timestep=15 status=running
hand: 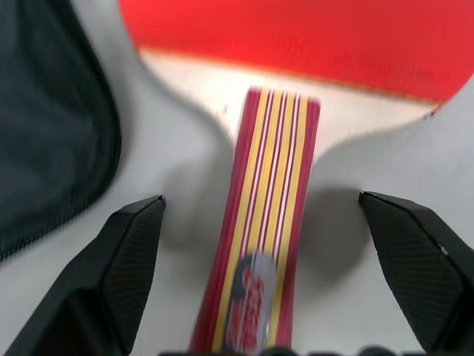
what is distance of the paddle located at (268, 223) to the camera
Around 8.4 cm.
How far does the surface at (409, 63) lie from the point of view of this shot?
Around 9.7 cm.
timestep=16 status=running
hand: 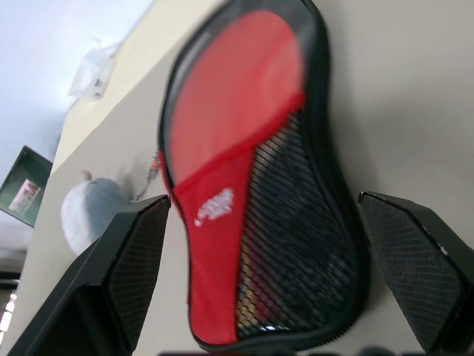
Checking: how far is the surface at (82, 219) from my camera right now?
Around 26.0 cm.
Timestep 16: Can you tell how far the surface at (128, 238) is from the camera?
Around 7.0 cm.
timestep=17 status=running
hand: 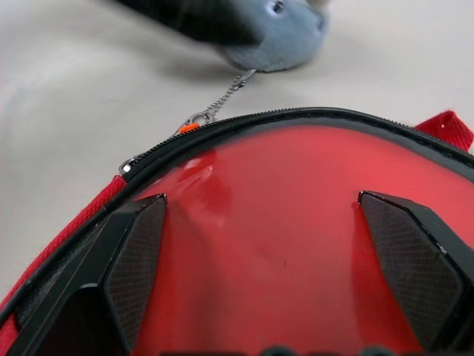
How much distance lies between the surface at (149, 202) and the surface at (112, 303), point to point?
Around 3.3 cm.
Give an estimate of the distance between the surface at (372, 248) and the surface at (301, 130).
Around 5.5 cm.
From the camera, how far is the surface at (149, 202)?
Around 8.8 cm.
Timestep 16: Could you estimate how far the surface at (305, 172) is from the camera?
Around 13.2 cm.
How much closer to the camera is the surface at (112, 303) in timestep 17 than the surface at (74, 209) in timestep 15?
3.8 cm.
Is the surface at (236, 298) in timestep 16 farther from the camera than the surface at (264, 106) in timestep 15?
Yep.
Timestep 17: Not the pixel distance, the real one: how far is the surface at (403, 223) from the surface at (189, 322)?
Around 6.5 cm.
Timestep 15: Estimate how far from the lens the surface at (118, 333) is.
Around 6.4 cm.
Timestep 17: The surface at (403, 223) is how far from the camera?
Around 7.6 cm.
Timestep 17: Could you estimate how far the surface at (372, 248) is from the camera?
Around 9.7 cm.
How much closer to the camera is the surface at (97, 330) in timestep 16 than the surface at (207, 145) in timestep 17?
5.9 cm.
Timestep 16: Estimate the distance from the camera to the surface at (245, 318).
Around 13.7 cm.
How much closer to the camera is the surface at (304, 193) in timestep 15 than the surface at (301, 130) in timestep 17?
3.6 cm.
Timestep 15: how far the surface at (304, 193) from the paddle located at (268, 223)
Around 1.5 cm.
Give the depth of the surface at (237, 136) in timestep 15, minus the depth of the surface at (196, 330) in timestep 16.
-6.3 cm.
